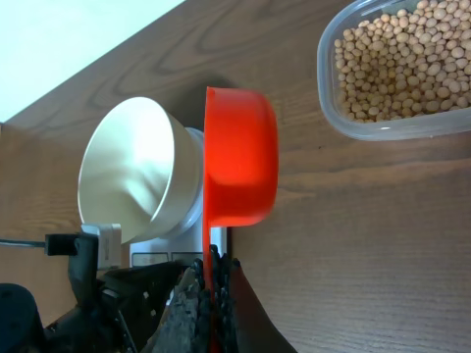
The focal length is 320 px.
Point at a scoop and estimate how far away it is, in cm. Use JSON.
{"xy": [238, 156], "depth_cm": 9.1}
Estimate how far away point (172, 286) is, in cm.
36.0
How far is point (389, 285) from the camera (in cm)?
25.5
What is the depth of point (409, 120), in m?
0.21
